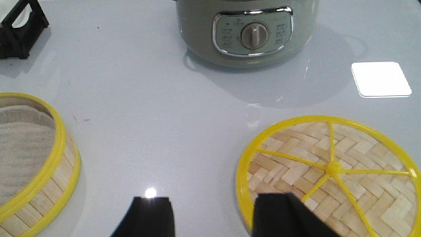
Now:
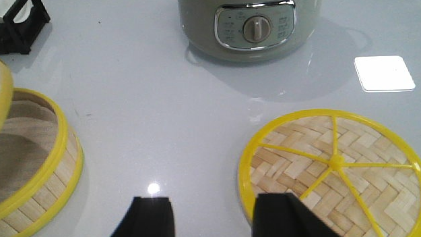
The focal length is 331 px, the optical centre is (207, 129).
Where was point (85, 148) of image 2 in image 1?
[82, 154]
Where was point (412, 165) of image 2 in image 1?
[408, 171]
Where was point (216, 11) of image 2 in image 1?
[214, 18]
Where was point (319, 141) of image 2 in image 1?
[316, 147]
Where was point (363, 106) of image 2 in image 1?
[360, 112]
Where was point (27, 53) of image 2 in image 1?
[26, 58]
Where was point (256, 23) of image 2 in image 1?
[254, 30]
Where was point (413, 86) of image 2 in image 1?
[410, 92]
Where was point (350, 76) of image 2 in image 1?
[347, 83]
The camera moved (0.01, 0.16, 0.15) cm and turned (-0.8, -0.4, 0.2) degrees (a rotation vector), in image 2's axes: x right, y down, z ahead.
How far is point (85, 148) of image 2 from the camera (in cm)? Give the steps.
Match in image 1: (82, 154)
Lens distortion: small
Corrected for the turn = (82, 154) rotated by (0.8, 0.4, -0.2) degrees = (85, 150)
Parallax in y = 150 − 148 = 2 px, too small to triangulate
Estimated depth ≈ 48.0 cm
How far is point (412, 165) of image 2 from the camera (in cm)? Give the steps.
Match in image 1: (408, 171)
Lens distortion: small
Corrected for the turn = (408, 171) rotated by (0.8, 0.4, -0.2) degrees = (411, 166)
Parallax in x = 411 − 412 = -1 px, too small to triangulate
Estimated depth ≈ 39.8 cm
